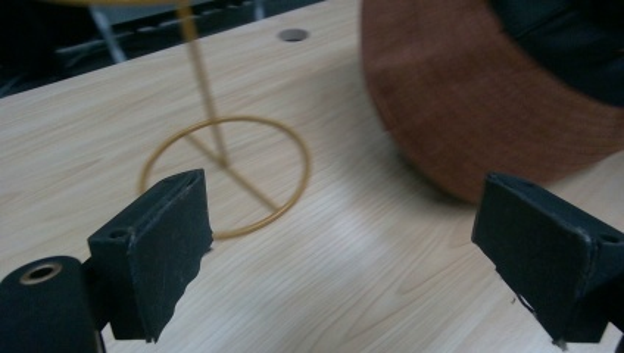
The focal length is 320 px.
**Question:** Are the camera and the hat brim at pixel (471, 96) separated by more than 120 millimetres?
[A] No [B] Yes
**Answer:** [B]

**Question:** Which object, the spot at (479, 330) or the spot at (33, 177), has more distance to the camera?
[A] the spot at (479, 330) [B] the spot at (33, 177)
**Answer:** [B]

**Question:** Is the spot at (611, 162) farther from the camera than the spot at (384, 28), or is it the other way around?
[A] the spot at (384, 28) [B] the spot at (611, 162)
**Answer:** [B]

